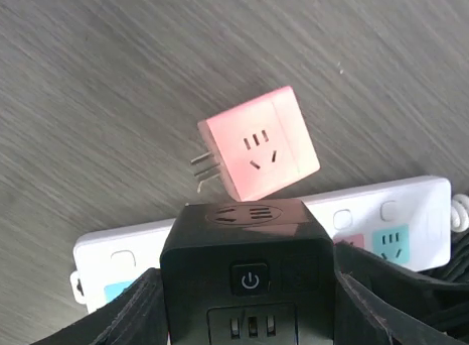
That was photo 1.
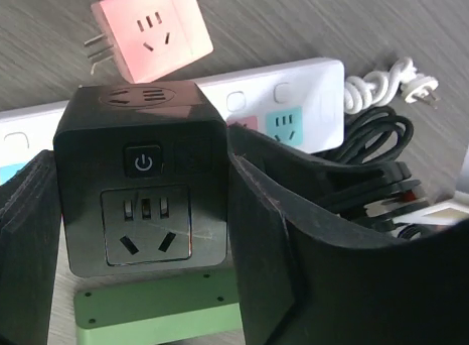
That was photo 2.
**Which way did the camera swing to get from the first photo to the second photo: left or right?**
right

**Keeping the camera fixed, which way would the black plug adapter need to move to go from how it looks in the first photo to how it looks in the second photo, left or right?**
left

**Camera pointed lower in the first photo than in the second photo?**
no

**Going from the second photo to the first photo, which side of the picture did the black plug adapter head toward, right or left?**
right

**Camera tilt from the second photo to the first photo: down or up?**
up

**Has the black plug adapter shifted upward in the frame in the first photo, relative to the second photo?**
no

